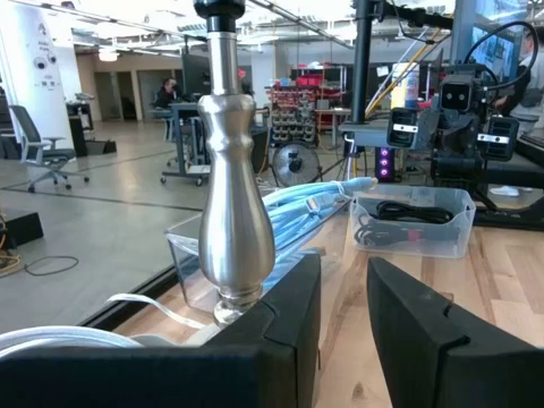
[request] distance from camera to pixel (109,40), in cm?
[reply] It's 485 cm away.
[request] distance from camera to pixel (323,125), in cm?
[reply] It's 408 cm away.
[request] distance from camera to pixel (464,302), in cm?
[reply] It's 36 cm away.
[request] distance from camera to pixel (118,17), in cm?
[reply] It's 463 cm away.
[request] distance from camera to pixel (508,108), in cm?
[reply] It's 52 cm away.
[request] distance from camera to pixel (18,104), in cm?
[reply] It's 402 cm away.
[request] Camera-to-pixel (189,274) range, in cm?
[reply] It's about 40 cm away.
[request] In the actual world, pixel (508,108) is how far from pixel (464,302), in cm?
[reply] About 34 cm apart.
